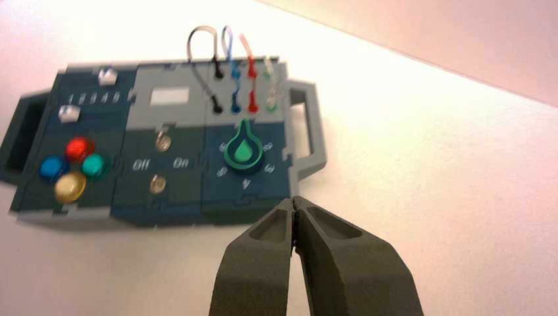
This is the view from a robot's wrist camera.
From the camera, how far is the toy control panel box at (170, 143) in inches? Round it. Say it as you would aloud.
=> thirteen inches
